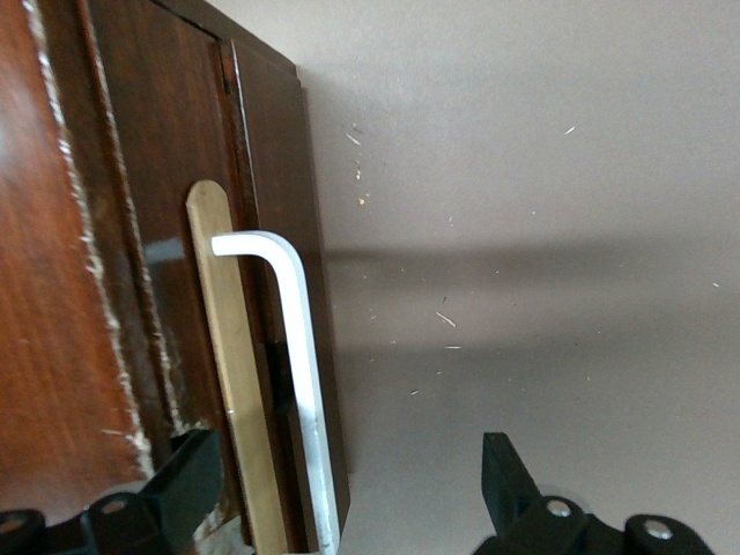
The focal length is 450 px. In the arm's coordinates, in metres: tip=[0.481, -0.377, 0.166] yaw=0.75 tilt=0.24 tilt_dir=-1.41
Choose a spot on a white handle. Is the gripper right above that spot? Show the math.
White handle: pixel (268, 245)
Where the gripper would land: (391, 299)
Gap right in the picture ~ -0.030 m
Gap up in the picture ~ 0.073 m
Picture right, in the arm's axes = (cos(yaw), sin(yaw)) = (cos(0.75), sin(0.75)) = (0.732, 0.682)
Picture up, in the arm's axes = (-sin(yaw), cos(yaw)) = (-0.682, 0.732)
Move = gap right * picture right + gap up * picture up = -0.030 * (0.732, 0.682) + 0.073 * (-0.682, 0.732) = (-0.072, 0.033) m
Target = tip + move = (0.481, -0.377) + (-0.072, 0.033) = (0.409, -0.344) m
Distance to move = sqrt((-0.072)**2 + 0.033**2) = 0.079 m
Lined up (within 0.02 m)? 0.079 >= 0.02, so no
